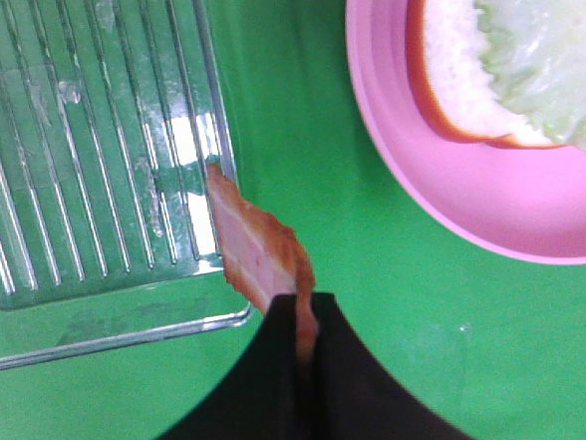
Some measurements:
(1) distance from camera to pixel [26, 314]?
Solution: 244 millimetres
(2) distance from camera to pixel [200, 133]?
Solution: 225 millimetres
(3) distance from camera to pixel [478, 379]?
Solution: 278 millimetres
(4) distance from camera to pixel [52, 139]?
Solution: 222 millimetres
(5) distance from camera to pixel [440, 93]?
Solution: 207 millimetres
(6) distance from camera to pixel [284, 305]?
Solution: 110 millimetres
